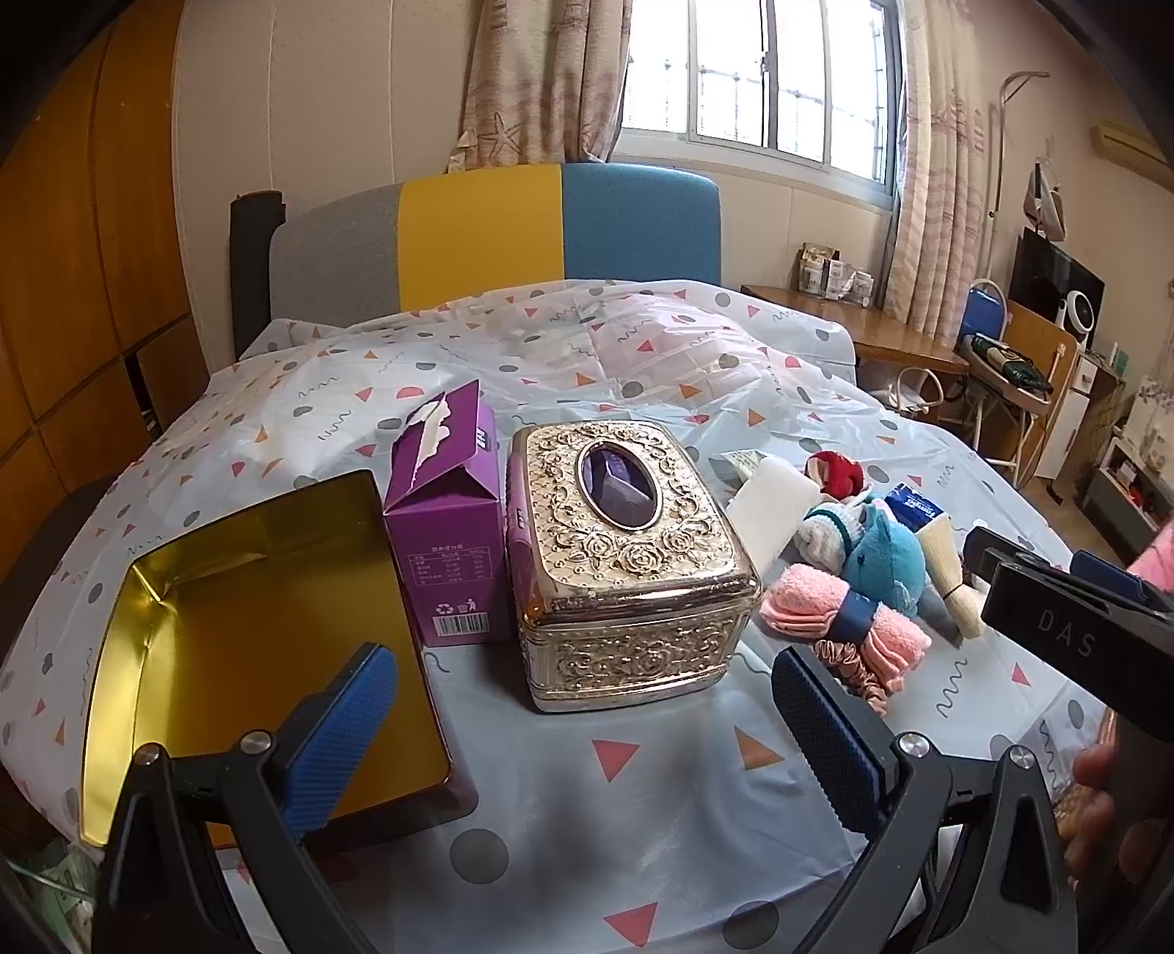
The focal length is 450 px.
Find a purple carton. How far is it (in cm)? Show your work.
Position in the image: (448, 529)
Endpoints: (384, 520), (504, 509)
Apparent size = sqrt((504 - 384)^2 + (520 - 509)^2) = 121 px
Actual size ≈ 6.2 cm
Distance from the camera = focal length * actual size / apparent size = 450 * 6.2 / 121 = 23.1 cm
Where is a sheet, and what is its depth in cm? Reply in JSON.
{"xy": [646, 823], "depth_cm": 19.9}
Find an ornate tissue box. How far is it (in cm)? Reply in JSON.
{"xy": [632, 566], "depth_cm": 21.0}
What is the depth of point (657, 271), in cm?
92.8
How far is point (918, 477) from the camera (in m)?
0.46
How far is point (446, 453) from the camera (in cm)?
22.0
